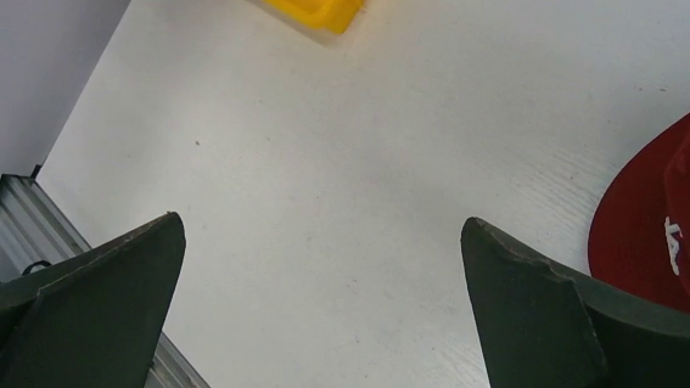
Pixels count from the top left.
Operator: Does the red cap lie closer than 10 cm to the tips of the claw?
Robot: No
